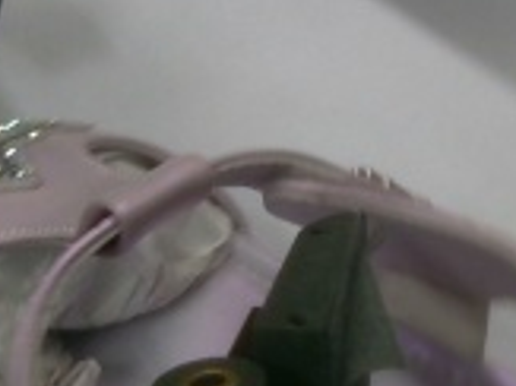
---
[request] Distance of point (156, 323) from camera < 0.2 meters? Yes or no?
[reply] yes
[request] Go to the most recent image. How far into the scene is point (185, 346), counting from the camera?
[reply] roughly 0.150 meters
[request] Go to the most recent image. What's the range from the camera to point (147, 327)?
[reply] roughly 0.155 meters
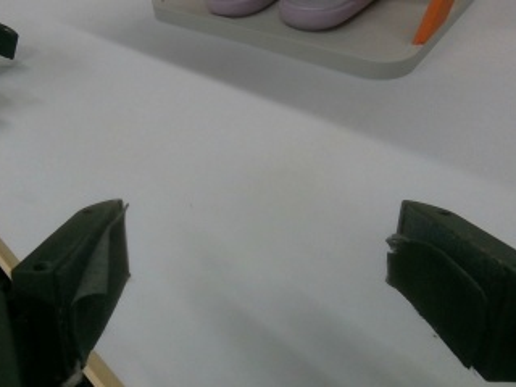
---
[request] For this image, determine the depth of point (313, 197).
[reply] roughly 0.170 meters
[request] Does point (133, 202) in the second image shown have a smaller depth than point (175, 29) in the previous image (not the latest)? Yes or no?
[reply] yes
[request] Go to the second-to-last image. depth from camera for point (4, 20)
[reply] roughly 0.270 meters
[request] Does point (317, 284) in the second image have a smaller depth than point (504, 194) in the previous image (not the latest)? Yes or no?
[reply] yes
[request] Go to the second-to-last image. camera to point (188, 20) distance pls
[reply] roughly 0.250 meters
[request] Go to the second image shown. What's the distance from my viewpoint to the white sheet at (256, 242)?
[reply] roughly 0.156 meters
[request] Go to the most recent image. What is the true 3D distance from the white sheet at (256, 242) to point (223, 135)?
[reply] roughly 0.075 meters
